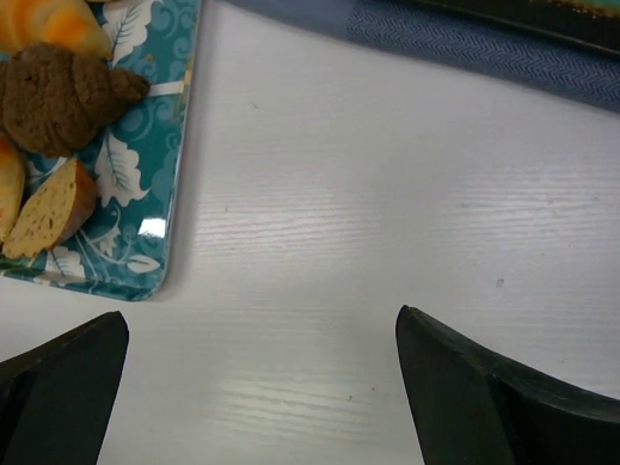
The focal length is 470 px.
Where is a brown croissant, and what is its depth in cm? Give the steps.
Pixel: (50, 98)
Opposite edges: (21, 146), (60, 47)
Span in the image = sqrt((60 - 21)^2 + (146 - 47)^2) = 106 px
Physical span: about 6.7 cm
Depth = focal length * physical span / span in the image = 470 * 6.7 / 106 = 29.7 cm
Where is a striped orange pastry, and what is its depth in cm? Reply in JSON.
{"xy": [5, 11], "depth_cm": 30.7}
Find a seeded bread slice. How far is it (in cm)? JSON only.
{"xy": [55, 212], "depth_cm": 29.8}
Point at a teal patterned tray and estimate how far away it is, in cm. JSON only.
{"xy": [116, 257], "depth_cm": 32.6}
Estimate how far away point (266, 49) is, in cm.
29.4
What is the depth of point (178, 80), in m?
0.310
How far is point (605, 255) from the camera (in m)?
0.234
